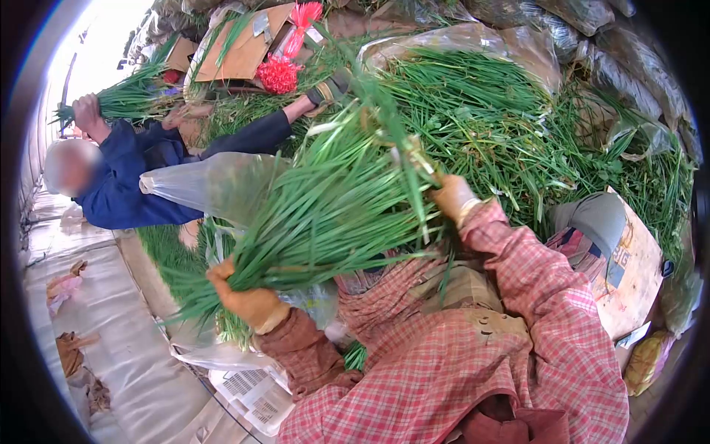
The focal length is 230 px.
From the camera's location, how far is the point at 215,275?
0.853 ft

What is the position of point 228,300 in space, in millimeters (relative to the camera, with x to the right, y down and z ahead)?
(-180, 104, 254)

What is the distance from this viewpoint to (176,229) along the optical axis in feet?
4.120

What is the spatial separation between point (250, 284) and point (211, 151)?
50.0cm

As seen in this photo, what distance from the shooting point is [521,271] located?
0.802 ft

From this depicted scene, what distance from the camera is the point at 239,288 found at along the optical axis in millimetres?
268

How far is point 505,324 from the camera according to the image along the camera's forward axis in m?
0.207

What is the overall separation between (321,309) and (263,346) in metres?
0.397

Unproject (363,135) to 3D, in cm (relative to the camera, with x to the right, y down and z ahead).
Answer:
(0.0, -14.7, 36.4)

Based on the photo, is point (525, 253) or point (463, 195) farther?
point (463, 195)

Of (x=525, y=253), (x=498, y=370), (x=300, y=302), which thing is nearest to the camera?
(x=498, y=370)

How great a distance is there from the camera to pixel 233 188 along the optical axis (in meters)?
0.442

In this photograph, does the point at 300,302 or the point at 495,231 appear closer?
the point at 495,231

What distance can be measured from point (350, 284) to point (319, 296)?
0.283 metres

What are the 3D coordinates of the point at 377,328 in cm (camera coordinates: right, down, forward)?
(2.7, 19.6, 39.0)

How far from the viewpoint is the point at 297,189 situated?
30.9 cm

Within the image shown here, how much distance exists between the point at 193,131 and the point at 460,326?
67.52 inches

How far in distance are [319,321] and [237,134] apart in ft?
2.039

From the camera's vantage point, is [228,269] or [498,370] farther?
[228,269]

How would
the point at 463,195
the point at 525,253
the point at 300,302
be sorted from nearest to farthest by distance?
the point at 525,253, the point at 463,195, the point at 300,302

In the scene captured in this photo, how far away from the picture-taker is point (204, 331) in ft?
1.580

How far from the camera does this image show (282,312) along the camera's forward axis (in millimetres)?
277

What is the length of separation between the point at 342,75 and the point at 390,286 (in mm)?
818
